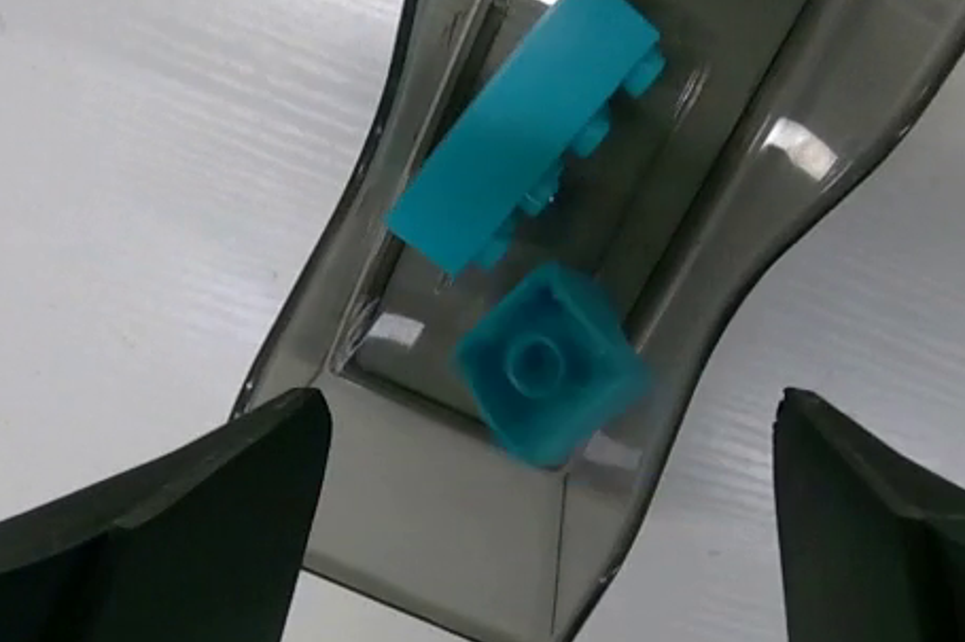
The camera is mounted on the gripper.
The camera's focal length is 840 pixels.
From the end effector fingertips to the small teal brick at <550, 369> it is 5 cm.
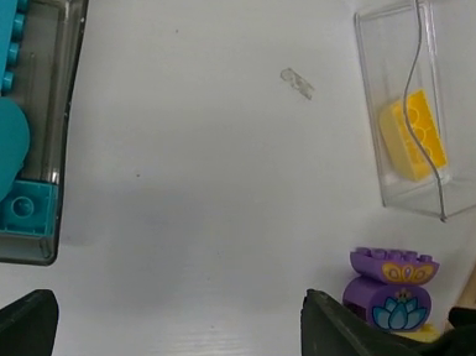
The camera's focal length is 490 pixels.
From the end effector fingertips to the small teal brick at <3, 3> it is 20 cm.
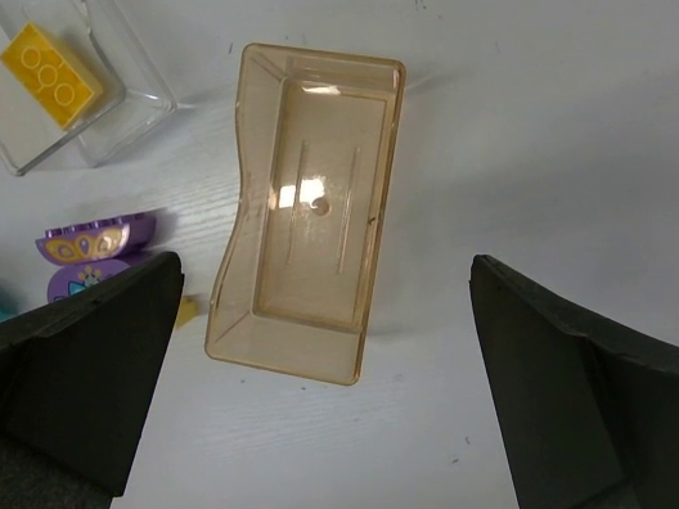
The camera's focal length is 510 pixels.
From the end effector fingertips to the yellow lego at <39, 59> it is 26 cm.
